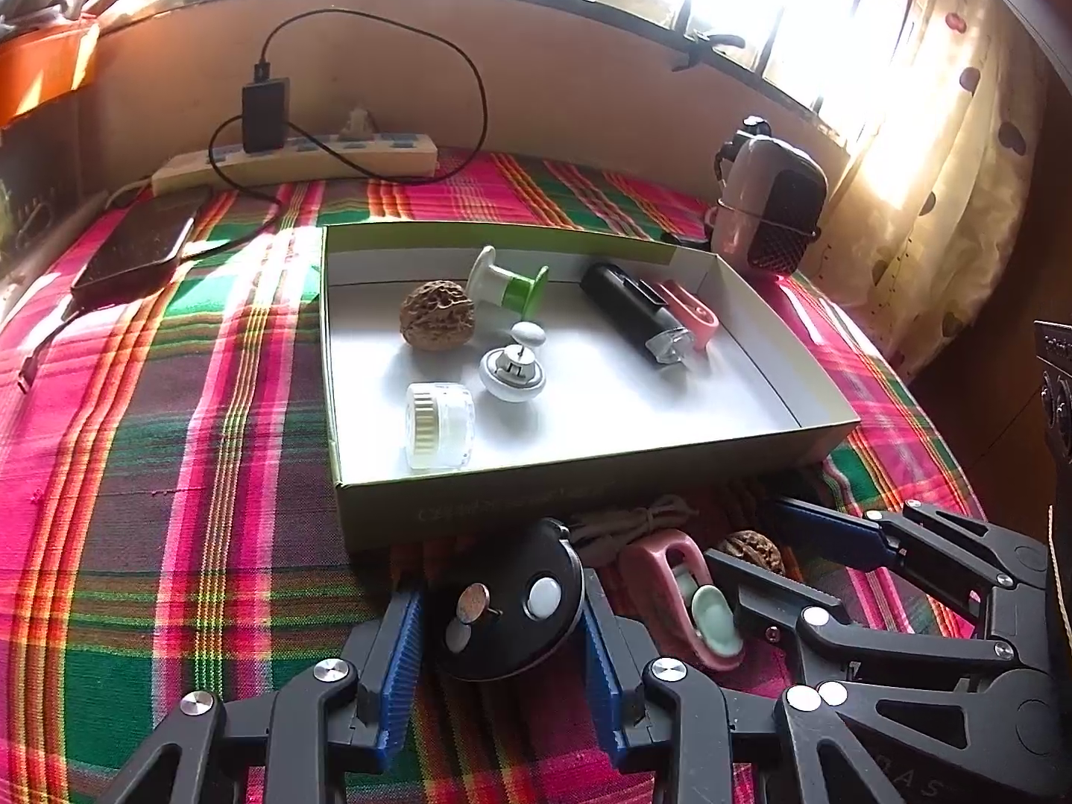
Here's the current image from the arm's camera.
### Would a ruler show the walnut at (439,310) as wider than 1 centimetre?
yes

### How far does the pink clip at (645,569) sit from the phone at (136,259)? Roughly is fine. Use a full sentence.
Taking depth into account, the phone at (136,259) and the pink clip at (645,569) are 30 centimetres apart.

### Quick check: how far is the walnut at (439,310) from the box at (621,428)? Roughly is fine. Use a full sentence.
The Euclidean distance from the walnut at (439,310) to the box at (621,428) measures 9 centimetres.

